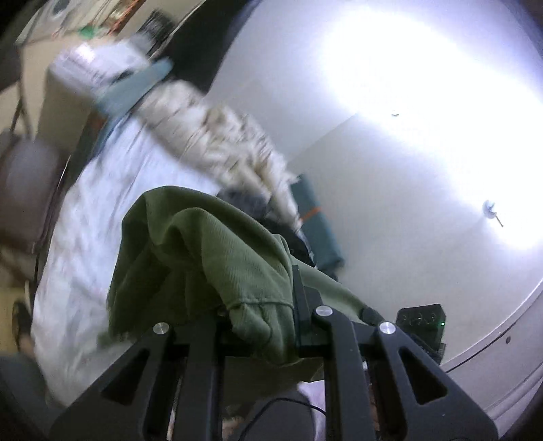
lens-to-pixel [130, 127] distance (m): 0.67
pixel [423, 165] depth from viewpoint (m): 1.25
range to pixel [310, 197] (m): 1.70
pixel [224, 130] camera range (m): 1.07
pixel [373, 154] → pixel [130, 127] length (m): 1.72
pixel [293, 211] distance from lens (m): 1.23
